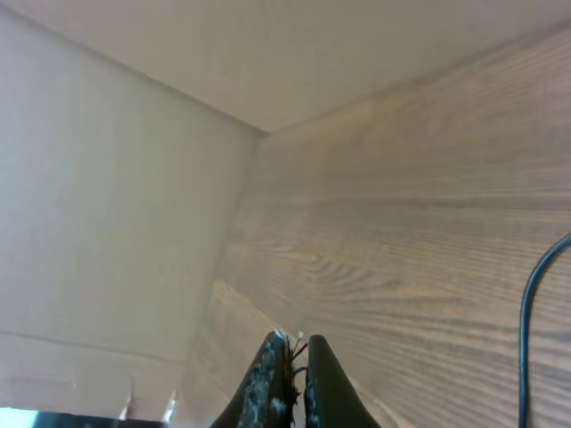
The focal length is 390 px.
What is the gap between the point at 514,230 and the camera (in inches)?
11.80

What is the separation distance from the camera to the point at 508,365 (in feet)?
0.891

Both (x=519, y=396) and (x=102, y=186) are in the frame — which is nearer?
(x=519, y=396)

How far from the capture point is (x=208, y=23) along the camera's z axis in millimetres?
544

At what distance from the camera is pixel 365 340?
41.2cm

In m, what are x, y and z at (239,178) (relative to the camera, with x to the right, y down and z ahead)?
(-0.120, -0.094, 1.036)

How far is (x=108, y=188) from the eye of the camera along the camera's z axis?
2.997 ft

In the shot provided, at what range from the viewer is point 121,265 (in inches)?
36.62

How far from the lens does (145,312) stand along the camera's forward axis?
95.5 centimetres

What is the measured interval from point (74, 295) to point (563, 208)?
941 millimetres

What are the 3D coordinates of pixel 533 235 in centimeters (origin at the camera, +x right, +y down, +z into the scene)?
(19.0, 1.7, 28.4)

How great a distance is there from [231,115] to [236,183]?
0.176 metres

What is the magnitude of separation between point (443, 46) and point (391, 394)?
366mm

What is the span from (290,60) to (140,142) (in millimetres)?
516

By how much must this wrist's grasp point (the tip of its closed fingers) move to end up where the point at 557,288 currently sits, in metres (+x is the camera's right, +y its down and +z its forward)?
(0.185, 0.017, 0.163)

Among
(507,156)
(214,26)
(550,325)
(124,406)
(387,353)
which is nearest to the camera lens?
(550,325)

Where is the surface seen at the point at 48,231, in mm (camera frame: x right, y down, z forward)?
(-520, 38, 868)

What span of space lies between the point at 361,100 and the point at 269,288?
34.3 centimetres

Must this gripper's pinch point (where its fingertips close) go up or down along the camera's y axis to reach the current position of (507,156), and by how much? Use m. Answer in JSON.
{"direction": "up", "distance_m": 0.085}

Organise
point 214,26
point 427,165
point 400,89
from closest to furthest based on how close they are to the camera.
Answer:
1. point 427,165
2. point 400,89
3. point 214,26

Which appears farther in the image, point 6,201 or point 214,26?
point 6,201

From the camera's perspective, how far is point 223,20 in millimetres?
521

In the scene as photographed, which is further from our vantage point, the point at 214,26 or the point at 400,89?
the point at 214,26

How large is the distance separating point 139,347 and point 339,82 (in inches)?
30.49

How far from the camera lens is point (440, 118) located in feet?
1.366

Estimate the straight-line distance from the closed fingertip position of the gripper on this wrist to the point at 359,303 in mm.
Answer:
363

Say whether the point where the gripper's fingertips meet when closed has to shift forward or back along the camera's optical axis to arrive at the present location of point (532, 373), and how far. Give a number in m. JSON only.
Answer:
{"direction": "forward", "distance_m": 0.161}
